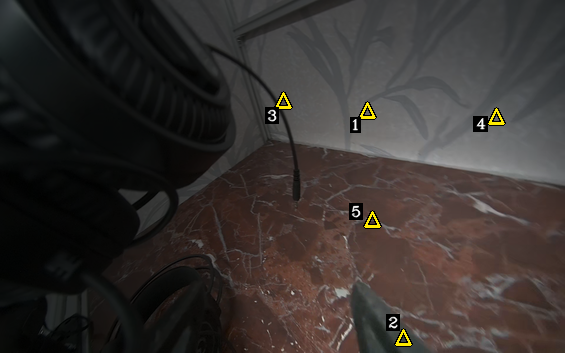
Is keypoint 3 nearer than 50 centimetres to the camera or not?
nope
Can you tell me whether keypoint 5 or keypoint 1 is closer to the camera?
keypoint 5
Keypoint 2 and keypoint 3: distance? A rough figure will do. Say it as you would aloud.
seventy-six centimetres
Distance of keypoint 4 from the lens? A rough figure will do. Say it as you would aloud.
thirty-nine centimetres
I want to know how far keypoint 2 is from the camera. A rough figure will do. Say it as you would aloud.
six centimetres
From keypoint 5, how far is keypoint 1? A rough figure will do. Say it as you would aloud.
thirty-one centimetres
